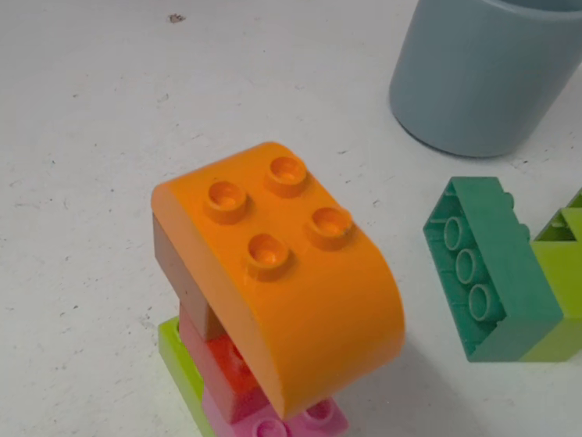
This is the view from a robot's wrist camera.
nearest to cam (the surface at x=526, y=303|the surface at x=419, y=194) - the surface at x=526, y=303
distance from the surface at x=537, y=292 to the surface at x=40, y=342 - 17.7 centimeters
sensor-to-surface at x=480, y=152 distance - 29.1 centimeters
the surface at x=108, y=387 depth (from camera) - 17.8 centimeters
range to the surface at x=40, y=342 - 18.1 centimeters
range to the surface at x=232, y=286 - 10.6 centimeters
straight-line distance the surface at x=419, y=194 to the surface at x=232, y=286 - 18.4 centimeters
